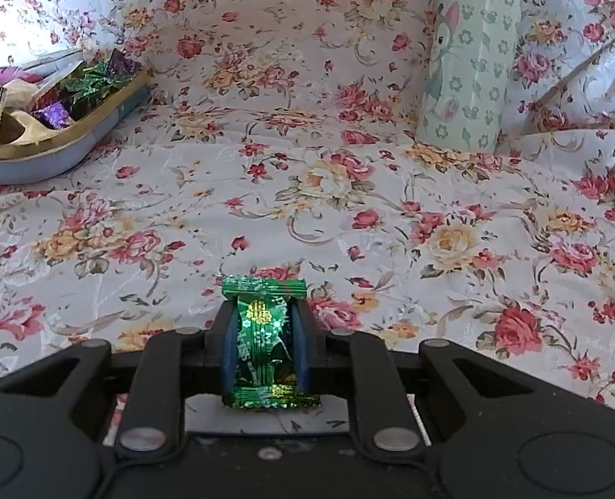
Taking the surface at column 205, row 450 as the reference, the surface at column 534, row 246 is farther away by 14.9 centimeters.
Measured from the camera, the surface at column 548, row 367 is 14.8 centimeters away.
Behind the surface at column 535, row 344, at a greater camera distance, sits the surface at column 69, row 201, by 7.4 centimeters.
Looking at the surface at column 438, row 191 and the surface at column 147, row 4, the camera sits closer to the surface at column 438, row 191.
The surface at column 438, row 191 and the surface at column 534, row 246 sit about 6.5 centimeters from each other.
